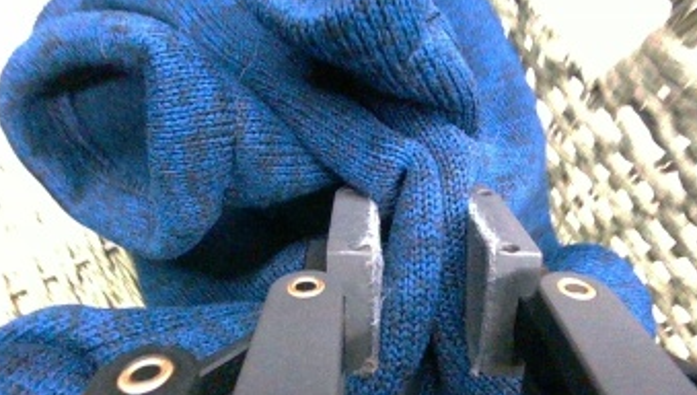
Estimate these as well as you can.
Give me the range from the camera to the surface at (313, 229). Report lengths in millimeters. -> 109 mm
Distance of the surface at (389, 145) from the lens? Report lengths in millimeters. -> 91 mm
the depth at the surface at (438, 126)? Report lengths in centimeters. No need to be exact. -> 9 cm
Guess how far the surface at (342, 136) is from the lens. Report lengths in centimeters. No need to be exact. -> 9 cm
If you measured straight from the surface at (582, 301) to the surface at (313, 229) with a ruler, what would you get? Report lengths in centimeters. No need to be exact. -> 6 cm
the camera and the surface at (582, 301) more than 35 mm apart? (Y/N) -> Y
